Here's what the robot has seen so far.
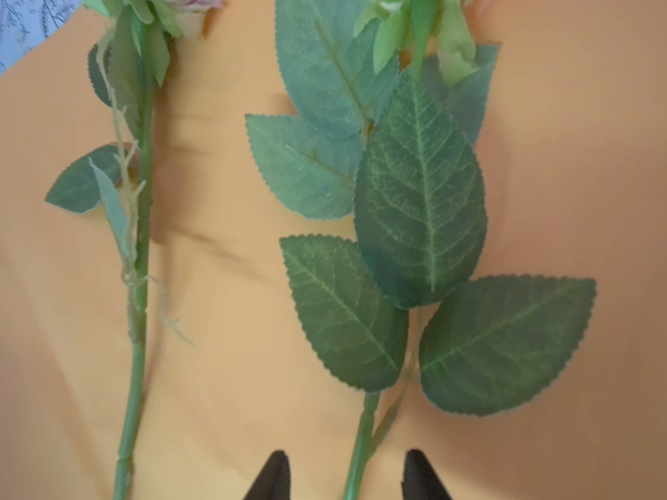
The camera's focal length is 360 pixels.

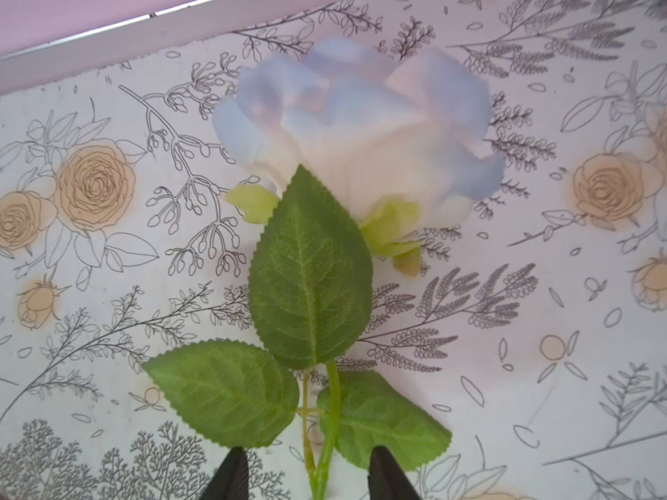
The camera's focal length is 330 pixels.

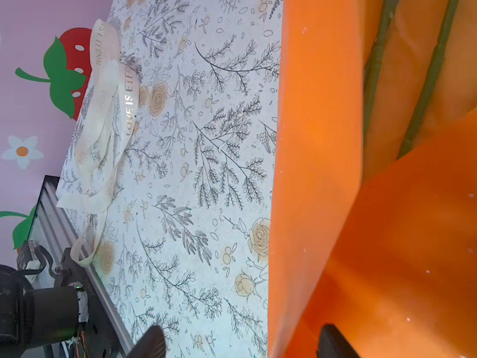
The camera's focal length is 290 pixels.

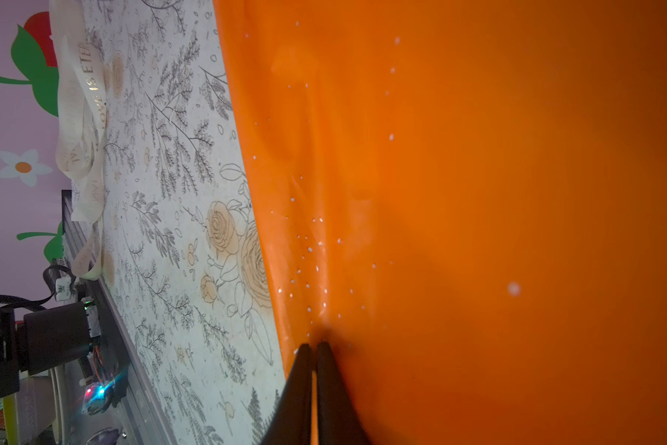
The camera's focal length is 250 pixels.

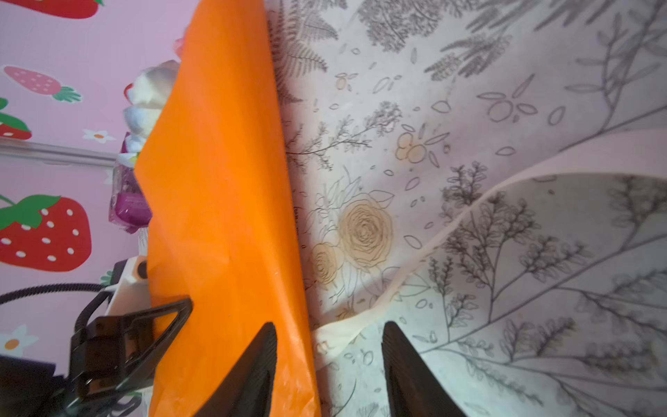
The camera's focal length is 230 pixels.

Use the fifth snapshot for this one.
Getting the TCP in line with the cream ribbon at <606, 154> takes 3.6 inches to the right and 2.6 inches up.
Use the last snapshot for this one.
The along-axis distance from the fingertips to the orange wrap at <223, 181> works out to 4.7 inches.
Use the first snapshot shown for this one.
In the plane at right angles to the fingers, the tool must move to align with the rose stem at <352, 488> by 0.1 inches to the right and 1.2 inches down.
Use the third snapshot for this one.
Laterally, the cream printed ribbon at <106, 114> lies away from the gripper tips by 7.7 inches to the left.
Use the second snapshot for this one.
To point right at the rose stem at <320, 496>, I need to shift 0.2 inches to the right and 1.7 inches down.
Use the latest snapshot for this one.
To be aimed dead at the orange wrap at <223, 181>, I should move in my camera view up.
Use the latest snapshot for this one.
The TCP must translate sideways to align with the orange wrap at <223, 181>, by 3.3 inches to the left.
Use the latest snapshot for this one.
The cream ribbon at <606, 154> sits 3.0 inches from the camera.
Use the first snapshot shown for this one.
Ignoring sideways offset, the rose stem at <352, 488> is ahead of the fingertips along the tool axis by 0.6 inches.
